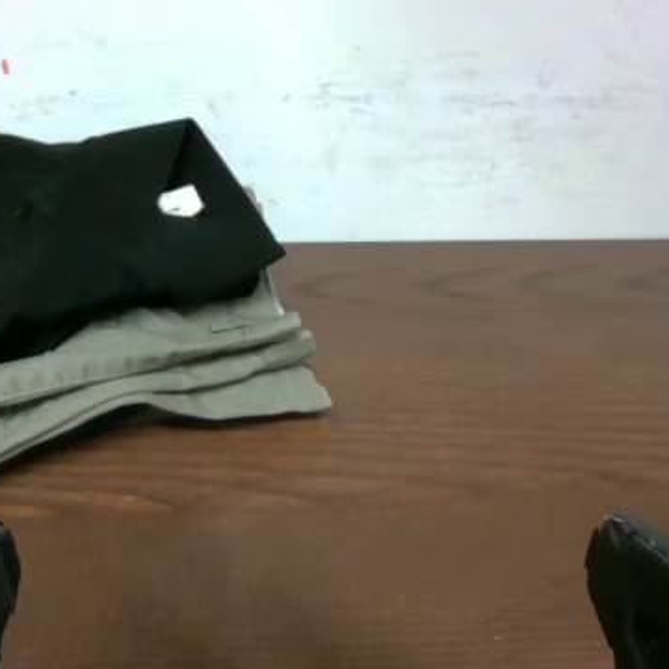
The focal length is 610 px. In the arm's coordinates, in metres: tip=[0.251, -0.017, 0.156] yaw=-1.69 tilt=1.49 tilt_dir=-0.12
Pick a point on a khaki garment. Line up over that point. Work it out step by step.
Khaki garment: at (203, 363)
Spot straight below the gripper: below the image
Gap right in the image ~ -0.056 m
Gap up in the image ~ 0.232 m
Image right, in the arm's axes = (cos(yaw), sin(yaw)) = (cos(-1.69), sin(-1.69)) = (-0.119, -0.993)
Image up, in the arm's axes = (-sin(yaw), cos(yaw)) = (0.993, -0.119)
Move = gap right * image right + gap up * image up = -0.056 * (-0.119, -0.993) + 0.232 * (0.993, -0.119) = (0.237, 0.028) m
Goal = tip + move = (0.251, -0.017) + (0.237, 0.028) = (0.488, 0.011) m
Length of the move = sqrt(0.237**2 + 0.028**2) = 0.239 m
Lined up before moving (within 0.02 m)? 0.239 >= 0.02, so no
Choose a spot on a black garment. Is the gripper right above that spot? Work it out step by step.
Black garment: at (26, 242)
Spot straight below the gripper: below the image
Gap right in the image ~ -0.153 m
Gap up in the image ~ 0.247 m
Image right, in the arm's axes = (cos(yaw), sin(yaw)) = (cos(-1.69), sin(-1.69)) = (-0.119, -0.993)
Image up, in the arm's axes = (-sin(yaw), cos(yaw)) = (0.993, -0.119)
Move = gap right * image right + gap up * image up = -0.153 * (-0.119, -0.993) + 0.247 * (0.993, -0.119) = (0.263, 0.123) m
Goal = tip + move = (0.251, -0.017) + (0.263, 0.123) = (0.514, 0.106) m
Length of the move = sqrt(0.263**2 + 0.123**2) = 0.290 m
Lined up (within 0.02 m)? 0.290 >= 0.02, so no
